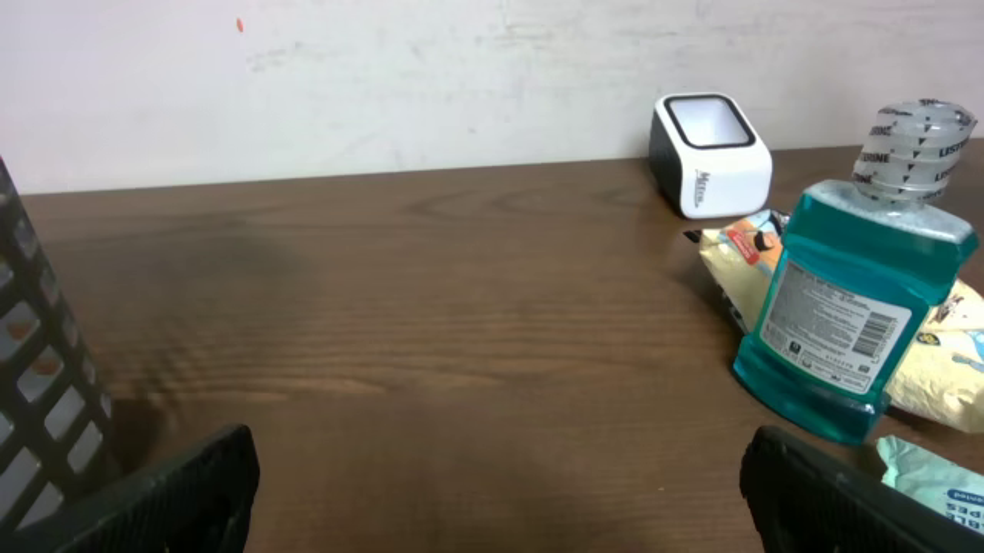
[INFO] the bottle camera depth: 0.221 m
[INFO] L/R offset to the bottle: Right: 0.171 m
